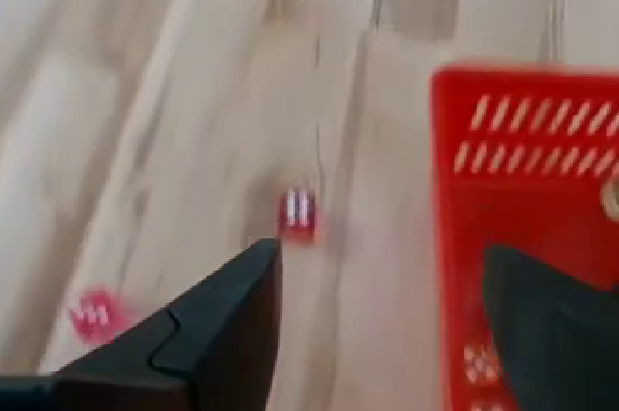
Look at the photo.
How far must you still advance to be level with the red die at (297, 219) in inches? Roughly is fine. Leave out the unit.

3

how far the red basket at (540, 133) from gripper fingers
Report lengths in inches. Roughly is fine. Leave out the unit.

5

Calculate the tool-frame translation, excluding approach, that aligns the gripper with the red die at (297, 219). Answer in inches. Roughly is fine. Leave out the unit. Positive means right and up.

(-1, -1)

